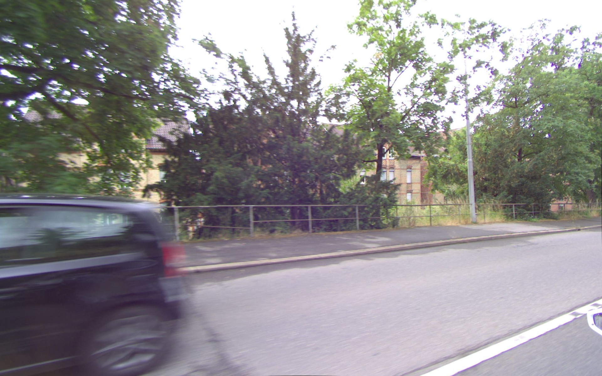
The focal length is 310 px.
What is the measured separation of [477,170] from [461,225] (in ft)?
23.3

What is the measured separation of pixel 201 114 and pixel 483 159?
15.7 m

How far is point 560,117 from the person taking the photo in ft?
61.5

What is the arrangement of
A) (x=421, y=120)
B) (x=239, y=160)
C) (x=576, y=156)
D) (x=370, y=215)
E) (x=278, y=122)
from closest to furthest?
(x=278, y=122)
(x=239, y=160)
(x=370, y=215)
(x=421, y=120)
(x=576, y=156)

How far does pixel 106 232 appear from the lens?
108 inches

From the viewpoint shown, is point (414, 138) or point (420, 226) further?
point (414, 138)

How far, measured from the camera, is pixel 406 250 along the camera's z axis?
8.20 m

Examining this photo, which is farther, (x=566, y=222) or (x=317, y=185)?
(x=566, y=222)

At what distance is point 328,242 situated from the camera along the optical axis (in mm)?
8393

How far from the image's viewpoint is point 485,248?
332 inches

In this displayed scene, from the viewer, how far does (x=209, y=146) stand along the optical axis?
373 inches

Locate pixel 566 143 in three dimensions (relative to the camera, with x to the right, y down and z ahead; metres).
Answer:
(15.98, -2.76, 18.73)

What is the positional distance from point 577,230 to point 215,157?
14693 mm

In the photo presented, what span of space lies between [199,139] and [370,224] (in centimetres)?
717

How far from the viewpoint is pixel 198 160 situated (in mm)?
9367

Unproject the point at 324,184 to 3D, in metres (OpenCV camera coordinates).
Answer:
(0.76, -0.21, 11.23)

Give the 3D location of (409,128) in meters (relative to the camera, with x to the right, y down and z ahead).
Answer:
(4.53, -2.51, 13.13)

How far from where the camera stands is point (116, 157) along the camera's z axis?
13355 mm

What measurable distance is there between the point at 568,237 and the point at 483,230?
8.34 ft

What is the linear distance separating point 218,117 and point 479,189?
15.1 meters

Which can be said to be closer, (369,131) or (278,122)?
(278,122)

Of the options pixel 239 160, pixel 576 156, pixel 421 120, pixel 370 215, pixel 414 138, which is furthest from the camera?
pixel 576 156

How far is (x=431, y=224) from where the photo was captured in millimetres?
12908
